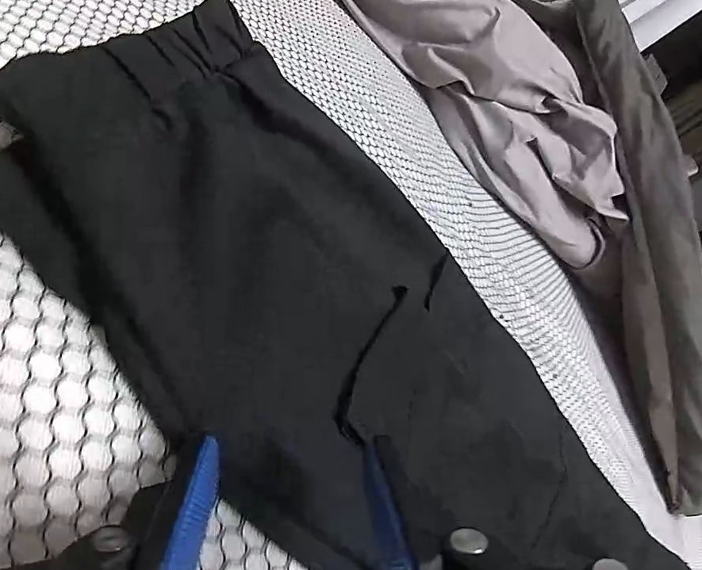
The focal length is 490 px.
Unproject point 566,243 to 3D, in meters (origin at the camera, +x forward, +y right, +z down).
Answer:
(0.760, 0.360, -0.076)

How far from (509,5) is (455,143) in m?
0.259

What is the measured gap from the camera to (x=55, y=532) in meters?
0.102

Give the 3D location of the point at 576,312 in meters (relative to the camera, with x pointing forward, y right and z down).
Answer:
(0.737, 0.368, 0.036)

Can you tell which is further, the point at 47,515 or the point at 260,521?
the point at 260,521

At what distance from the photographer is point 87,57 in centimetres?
16.4

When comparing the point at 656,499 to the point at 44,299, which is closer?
the point at 44,299

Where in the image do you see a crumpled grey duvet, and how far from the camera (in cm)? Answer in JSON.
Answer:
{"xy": [462, 21], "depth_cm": 60.7}

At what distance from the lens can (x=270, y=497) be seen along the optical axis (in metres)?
0.158

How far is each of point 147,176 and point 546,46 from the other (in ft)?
2.381

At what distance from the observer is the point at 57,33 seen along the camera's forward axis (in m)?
0.198

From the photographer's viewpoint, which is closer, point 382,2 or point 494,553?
point 494,553

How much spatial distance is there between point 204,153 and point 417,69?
21.36 inches

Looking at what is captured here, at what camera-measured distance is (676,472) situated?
78.1 centimetres

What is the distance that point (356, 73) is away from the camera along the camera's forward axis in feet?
1.705

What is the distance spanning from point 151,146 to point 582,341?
0.691 metres

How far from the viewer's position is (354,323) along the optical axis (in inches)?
8.93

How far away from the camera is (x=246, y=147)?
21.5cm
